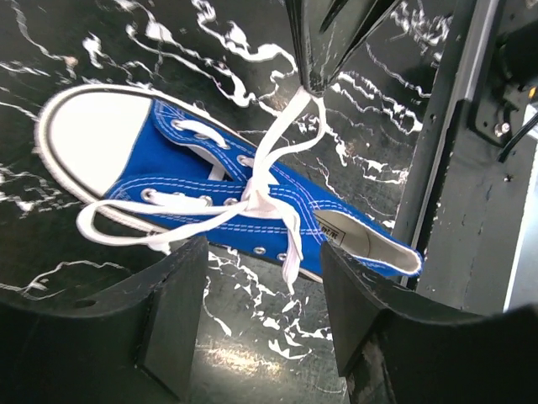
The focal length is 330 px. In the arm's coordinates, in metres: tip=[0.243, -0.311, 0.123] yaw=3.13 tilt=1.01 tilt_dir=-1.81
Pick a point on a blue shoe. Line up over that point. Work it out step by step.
Blue shoe: pixel (152, 163)
Where the gripper would land: (230, 245)
Error right in the picture ≈ -0.051 m
Error up in the picture ≈ 0.048 m
Picture right, in the arm's axes = (cos(yaw), sin(yaw)) = (cos(3.13), sin(3.13)) = (-1.000, 0.012)
Picture up, in the arm's axes = (-sin(yaw), cos(yaw)) = (-0.012, -1.000)
Move = error right × picture right + error up × picture up = -0.051 × (-1.000, 0.012) + 0.048 × (-0.012, -1.000) = (0.050, -0.049) m
New position = tip + move = (0.243, -0.311) + (0.050, -0.049) = (0.293, -0.360) m
Length of the move = √(0.050² + (-0.049)²) = 0.070 m
Lined up before moving (within 0.02 m)? 0.070 ≥ 0.02, so no
